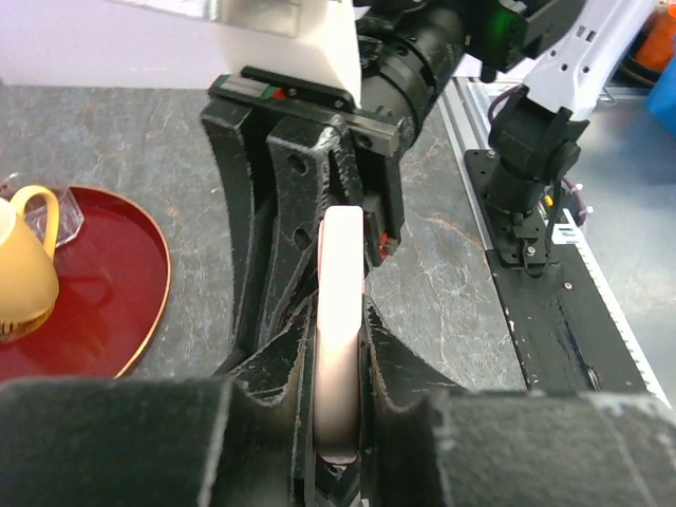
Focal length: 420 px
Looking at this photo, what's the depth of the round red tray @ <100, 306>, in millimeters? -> 406
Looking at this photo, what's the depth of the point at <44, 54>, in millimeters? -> 637
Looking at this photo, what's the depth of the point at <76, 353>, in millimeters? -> 375
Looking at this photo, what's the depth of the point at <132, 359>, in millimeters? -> 352
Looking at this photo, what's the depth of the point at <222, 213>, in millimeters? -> 494
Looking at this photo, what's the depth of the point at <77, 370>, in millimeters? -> 365
